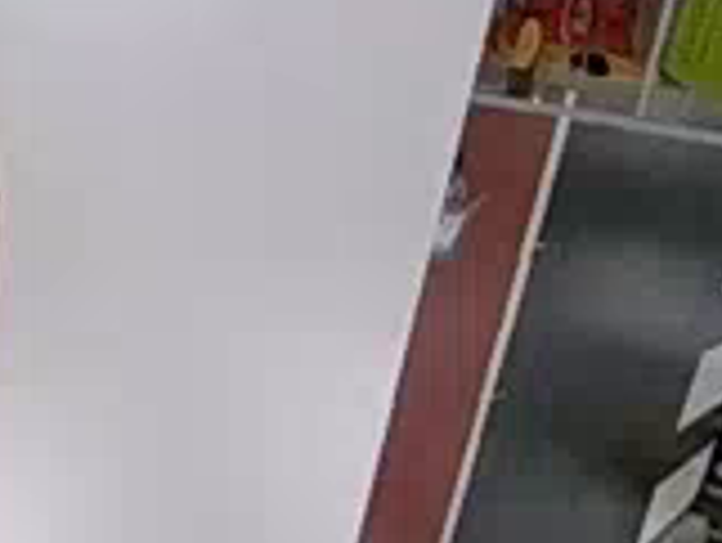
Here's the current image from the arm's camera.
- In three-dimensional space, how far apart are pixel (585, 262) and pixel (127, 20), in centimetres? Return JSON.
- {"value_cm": 350}
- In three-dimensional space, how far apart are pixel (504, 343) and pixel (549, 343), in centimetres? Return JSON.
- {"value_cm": 45}
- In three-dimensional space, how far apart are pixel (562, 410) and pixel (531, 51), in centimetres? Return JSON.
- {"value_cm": 268}
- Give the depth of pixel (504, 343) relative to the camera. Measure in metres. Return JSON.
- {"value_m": 3.25}
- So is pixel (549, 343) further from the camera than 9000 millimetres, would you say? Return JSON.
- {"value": false}
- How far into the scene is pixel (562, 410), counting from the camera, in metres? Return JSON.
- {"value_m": 4.04}
